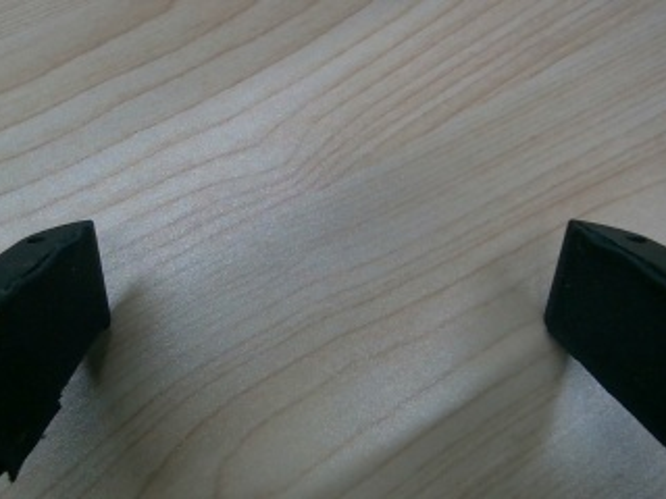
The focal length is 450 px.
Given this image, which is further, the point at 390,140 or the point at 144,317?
the point at 390,140

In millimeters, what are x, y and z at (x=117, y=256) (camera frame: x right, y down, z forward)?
(-49, 2, 98)

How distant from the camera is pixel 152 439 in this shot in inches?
3.37

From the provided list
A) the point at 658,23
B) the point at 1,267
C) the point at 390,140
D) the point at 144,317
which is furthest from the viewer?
the point at 658,23

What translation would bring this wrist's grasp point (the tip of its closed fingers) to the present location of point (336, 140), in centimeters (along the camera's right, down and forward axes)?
(0.0, -3.4, 0.1)

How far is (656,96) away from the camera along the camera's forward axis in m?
0.129

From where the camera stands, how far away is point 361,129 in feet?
0.381

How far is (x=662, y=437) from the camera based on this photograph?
7.0cm

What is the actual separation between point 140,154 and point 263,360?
59mm

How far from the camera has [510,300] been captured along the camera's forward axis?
103 mm

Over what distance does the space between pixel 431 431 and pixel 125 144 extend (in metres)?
0.096

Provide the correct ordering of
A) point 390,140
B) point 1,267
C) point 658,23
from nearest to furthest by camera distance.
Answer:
point 1,267 < point 390,140 < point 658,23

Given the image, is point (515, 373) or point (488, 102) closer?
point (515, 373)

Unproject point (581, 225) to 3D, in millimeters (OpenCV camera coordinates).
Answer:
(42, -4, 81)

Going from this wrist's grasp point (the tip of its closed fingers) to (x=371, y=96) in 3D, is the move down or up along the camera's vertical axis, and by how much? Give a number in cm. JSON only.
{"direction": "up", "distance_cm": 4.7}

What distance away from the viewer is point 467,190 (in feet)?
0.370

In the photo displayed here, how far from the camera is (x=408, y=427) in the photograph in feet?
0.300

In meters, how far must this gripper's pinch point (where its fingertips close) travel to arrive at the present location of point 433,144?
0.041

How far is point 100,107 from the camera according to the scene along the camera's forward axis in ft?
0.365

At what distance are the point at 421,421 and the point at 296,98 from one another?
0.272 ft

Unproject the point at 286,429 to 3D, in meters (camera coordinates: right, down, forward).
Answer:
(-0.009, 0.036, 0.089)

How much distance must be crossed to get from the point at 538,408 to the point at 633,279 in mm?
37

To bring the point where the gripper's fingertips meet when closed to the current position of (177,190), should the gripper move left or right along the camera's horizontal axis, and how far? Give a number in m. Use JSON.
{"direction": "left", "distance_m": 0.038}

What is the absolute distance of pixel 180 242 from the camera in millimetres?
101

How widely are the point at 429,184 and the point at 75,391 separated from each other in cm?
9.2

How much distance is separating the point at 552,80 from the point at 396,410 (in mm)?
99
